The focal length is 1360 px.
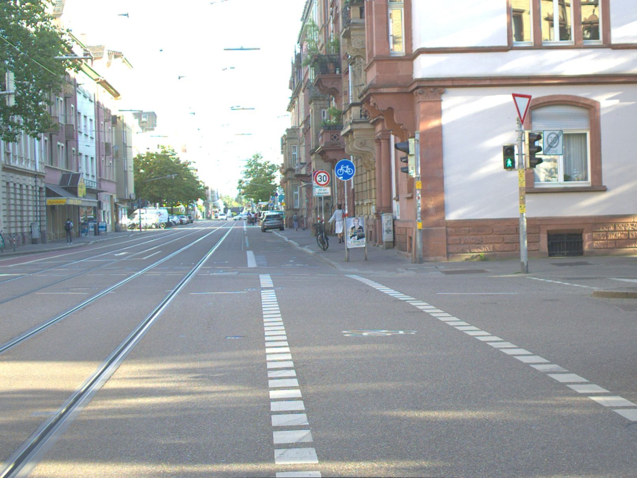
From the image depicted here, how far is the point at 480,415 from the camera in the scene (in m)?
9.77

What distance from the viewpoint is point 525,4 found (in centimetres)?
3672

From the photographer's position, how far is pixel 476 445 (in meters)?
8.57

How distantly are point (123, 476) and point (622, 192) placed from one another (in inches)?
1195

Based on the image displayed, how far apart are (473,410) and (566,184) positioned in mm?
27705

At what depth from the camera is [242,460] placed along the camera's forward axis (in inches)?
325

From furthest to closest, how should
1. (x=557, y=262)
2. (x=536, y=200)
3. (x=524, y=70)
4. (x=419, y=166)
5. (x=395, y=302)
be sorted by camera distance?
(x=419, y=166), (x=524, y=70), (x=557, y=262), (x=536, y=200), (x=395, y=302)

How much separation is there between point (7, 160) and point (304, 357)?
60.2 meters

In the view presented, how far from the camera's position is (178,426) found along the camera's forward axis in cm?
966

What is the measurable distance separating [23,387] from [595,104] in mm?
26846

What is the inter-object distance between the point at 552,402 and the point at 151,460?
11.5 ft

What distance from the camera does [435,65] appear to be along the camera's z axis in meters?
36.4

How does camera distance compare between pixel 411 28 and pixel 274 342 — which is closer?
pixel 274 342

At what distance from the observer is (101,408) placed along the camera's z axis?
10.7 meters

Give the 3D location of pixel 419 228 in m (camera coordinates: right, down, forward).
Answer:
(2.96, -0.32, 40.10)

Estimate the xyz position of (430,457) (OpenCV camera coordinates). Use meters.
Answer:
(0.68, 1.31, 8.22)

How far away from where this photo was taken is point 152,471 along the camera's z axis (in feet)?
26.2

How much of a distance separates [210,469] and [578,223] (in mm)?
29535

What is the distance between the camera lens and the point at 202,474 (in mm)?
7909

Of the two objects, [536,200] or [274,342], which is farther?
[536,200]

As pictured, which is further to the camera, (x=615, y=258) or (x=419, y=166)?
(x=419, y=166)

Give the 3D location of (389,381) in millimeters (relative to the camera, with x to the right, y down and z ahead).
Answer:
(599, 1197, 11577)

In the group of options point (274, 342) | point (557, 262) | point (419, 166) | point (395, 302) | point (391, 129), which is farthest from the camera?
point (391, 129)
